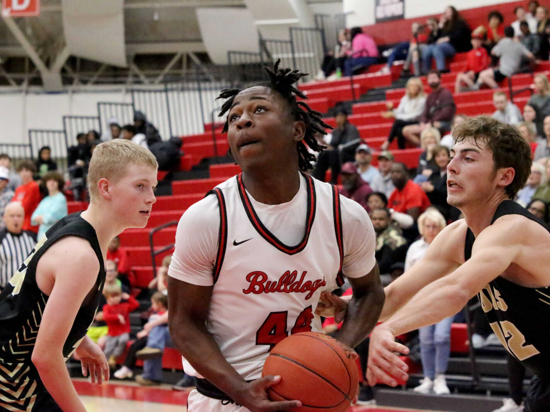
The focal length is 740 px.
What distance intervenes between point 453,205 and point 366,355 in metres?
3.85

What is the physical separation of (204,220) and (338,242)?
1.77ft

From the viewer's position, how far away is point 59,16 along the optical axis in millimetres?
19307

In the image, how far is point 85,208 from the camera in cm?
1285

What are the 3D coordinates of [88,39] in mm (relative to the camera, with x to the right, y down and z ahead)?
(-4658, -4175, 18467)

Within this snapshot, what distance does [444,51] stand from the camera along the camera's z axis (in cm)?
1303

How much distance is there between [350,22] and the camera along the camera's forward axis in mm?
15850

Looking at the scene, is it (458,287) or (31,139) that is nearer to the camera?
(458,287)

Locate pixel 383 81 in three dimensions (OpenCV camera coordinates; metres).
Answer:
(2.01, -2.31, 13.70)

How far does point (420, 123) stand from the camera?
10414 millimetres

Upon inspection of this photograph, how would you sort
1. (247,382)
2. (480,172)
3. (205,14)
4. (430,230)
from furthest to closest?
(205,14) → (430,230) → (480,172) → (247,382)

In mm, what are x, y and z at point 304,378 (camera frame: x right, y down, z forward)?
(100, 578, 2473)

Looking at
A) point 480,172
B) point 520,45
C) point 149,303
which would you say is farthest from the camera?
point 520,45

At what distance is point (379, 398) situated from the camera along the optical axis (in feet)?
22.2

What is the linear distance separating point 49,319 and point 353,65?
1244 cm

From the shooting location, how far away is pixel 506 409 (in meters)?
5.99

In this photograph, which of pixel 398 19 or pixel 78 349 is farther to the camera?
pixel 398 19

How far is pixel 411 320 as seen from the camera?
277 centimetres

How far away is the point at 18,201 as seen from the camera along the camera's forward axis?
10993 millimetres

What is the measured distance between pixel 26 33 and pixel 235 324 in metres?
18.4

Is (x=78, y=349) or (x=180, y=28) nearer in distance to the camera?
(x=78, y=349)

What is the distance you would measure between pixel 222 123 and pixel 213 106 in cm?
405

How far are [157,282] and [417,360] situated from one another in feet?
12.0
